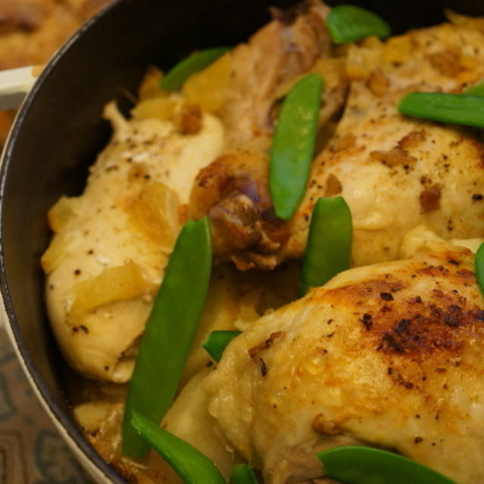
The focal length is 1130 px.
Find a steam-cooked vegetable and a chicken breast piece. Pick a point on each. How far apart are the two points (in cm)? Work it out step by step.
Steam-cooked vegetable: at (190, 67), depth ≈ 49.3 cm
Chicken breast piece: at (121, 240), depth ≈ 43.7 cm
Offset across the image ≈ 8.0 cm
Depth offset = 49.3 − 43.7 = 5.6 cm
Distance = √(offset across the image² + depth offset²) = √(8.0² + 5.6²) = 9.8 cm
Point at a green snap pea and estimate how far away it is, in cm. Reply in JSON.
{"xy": [168, 330], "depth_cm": 41.7}
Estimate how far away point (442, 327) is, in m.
0.367
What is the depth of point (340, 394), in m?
0.358
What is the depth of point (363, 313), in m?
0.371
